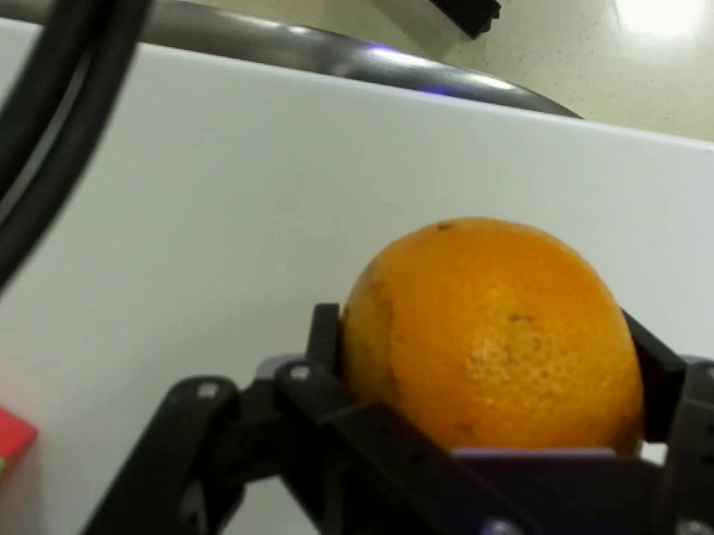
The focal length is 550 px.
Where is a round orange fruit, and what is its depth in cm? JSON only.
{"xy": [488, 348], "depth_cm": 11.8}
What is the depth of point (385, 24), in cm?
103.7
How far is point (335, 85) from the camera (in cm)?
20.8
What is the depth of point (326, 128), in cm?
21.0
